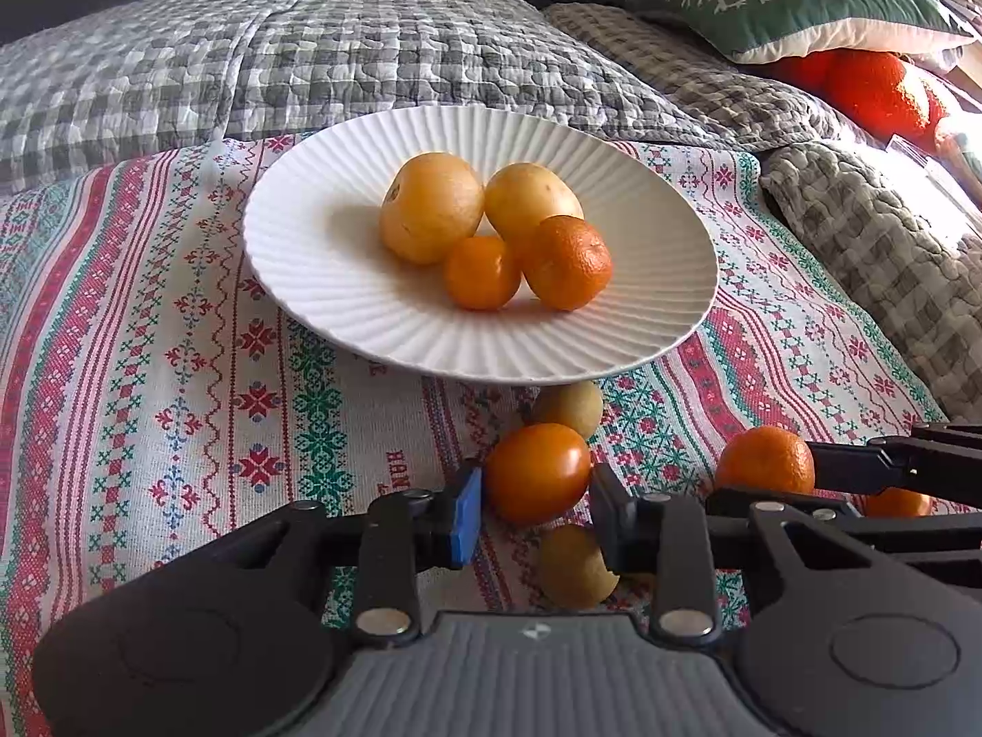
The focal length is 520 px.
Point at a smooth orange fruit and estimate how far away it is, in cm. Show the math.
Position in the image: (537, 472)
Edges: (516, 430), (559, 516)
Size in the image = sqrt((559 - 516)^2 + (516 - 430)^2) = 96 px
True size: about 3.0 cm
Depth = focal length * true size / size in the image = 520 * 3.0 / 96 = 16.2 cm
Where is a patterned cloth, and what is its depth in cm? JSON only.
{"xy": [166, 407], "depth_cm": 15.3}
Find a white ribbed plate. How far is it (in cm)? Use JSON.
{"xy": [315, 251], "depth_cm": 19.7}
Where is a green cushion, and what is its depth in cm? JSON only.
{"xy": [782, 2], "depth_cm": 39.7}
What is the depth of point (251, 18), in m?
0.30
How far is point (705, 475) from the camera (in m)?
0.19
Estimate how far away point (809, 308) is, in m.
0.27
